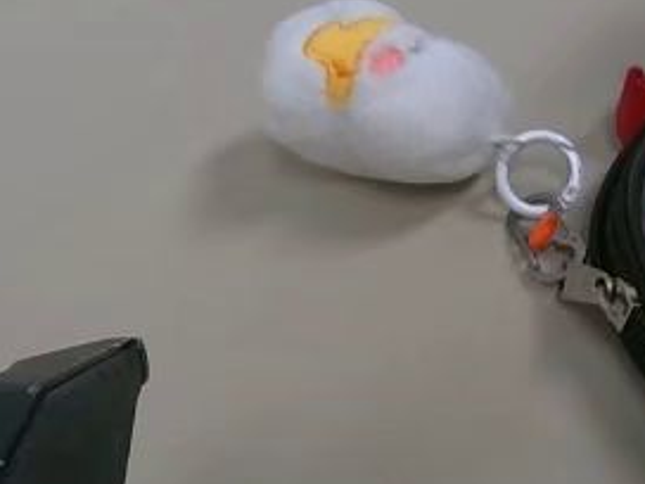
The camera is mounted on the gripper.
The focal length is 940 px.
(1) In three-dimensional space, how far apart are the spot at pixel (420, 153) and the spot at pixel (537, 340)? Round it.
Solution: 2 in
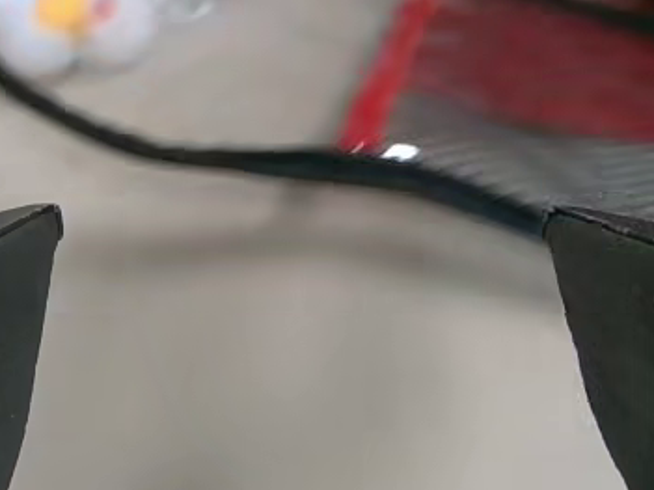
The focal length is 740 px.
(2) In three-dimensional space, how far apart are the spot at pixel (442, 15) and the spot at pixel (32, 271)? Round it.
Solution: 8 in
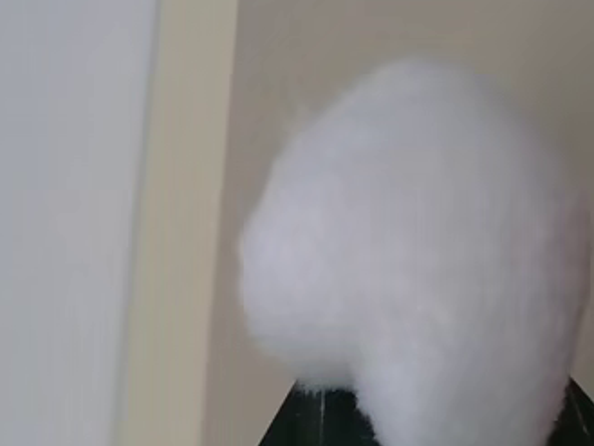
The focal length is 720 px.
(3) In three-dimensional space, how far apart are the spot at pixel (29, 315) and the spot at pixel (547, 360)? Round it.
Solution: 21 in
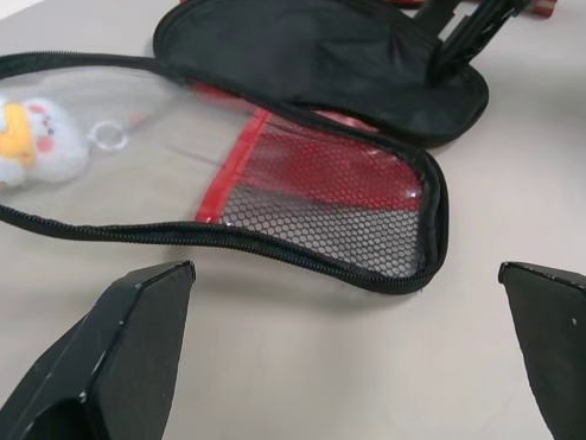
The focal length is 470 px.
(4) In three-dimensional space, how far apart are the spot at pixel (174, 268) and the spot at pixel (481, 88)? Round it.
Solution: 12 in
